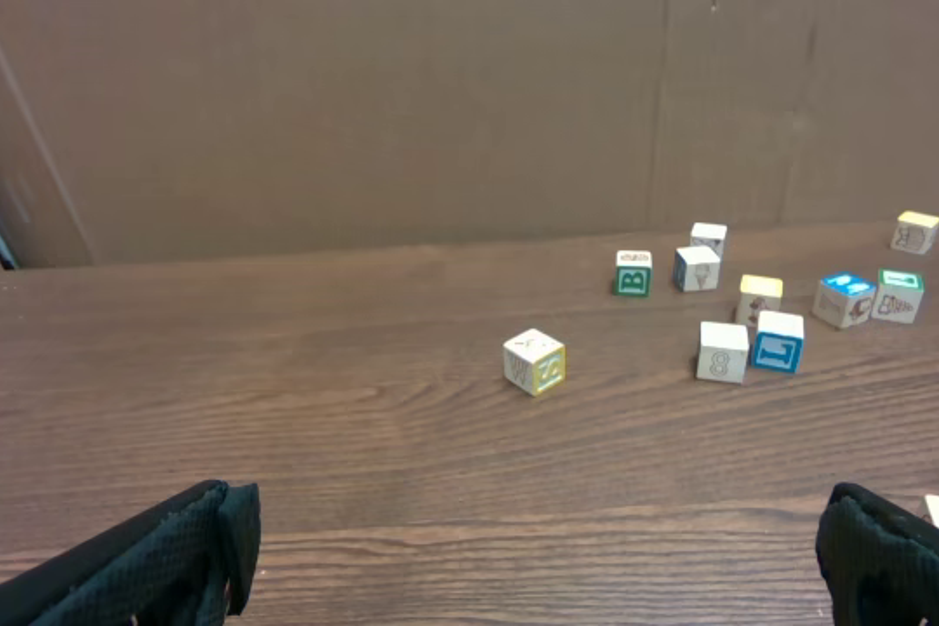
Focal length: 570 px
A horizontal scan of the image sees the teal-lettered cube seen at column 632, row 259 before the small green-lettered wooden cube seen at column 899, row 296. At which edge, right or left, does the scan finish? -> Right
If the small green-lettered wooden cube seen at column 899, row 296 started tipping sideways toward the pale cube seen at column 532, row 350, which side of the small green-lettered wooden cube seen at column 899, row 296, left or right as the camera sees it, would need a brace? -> Left
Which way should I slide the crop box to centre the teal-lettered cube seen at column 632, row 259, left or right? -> Right
